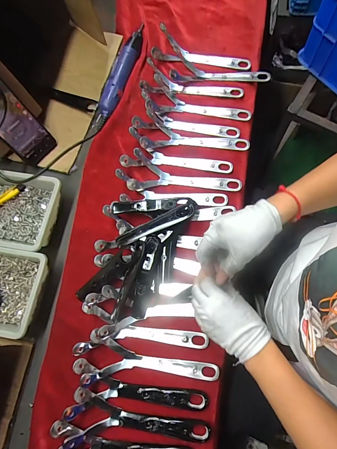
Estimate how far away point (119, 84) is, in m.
0.55
